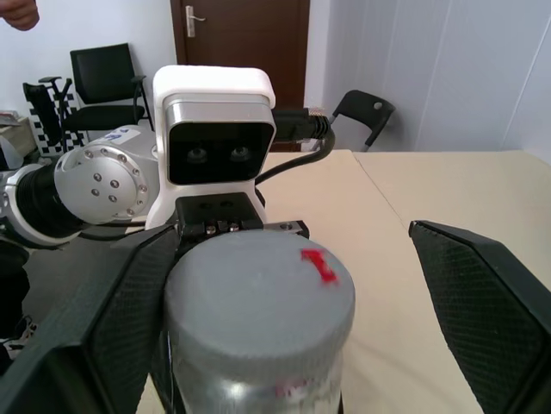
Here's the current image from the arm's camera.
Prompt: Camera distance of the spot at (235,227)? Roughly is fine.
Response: 0.15 m

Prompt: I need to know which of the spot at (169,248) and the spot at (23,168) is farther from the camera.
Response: the spot at (23,168)

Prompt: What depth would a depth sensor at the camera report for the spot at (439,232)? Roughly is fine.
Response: 0.09 m

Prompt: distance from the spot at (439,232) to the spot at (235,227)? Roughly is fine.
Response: 0.08 m

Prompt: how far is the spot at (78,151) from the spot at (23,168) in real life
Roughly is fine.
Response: 0.07 m

